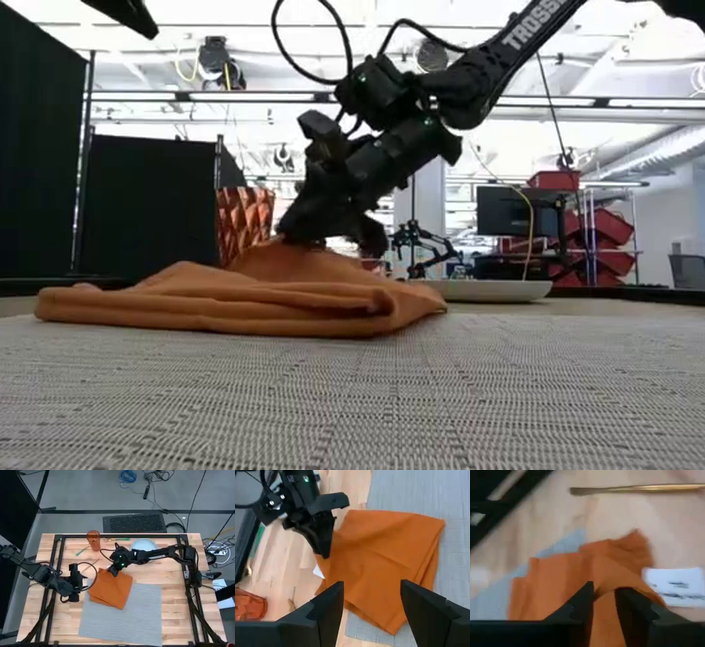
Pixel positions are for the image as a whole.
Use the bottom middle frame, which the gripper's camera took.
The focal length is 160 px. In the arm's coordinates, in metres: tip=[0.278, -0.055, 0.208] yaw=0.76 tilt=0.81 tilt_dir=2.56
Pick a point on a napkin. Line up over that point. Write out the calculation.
Napkin: pixel (386, 568)
Spot straight below the gripper: (390, 616)
Error right in the image ≈ 0.000 m
Error up in the image ≈ 0.091 m
Image right, in the arm's axes = (cos(yaw), sin(yaw)) = (cos(0.76), sin(0.76)) = (0.725, 0.689)
Image up, in the arm's axes = (-sin(yaw), cos(yaw)) = (-0.689, 0.725)
Move = error right · image right + error up · image up = 0.000 · (0.725, 0.689) + 0.091 · (-0.689, 0.725) = (-0.063, 0.066) m
Target = tip + move = (0.278, -0.055) + (-0.063, 0.066) = (0.215, 0.011) m
Distance to move = √((-0.063)² + 0.066²) = 0.091 m
Lined up to begin with (within 0.02 m)? 0.091 ≥ 0.02, so no
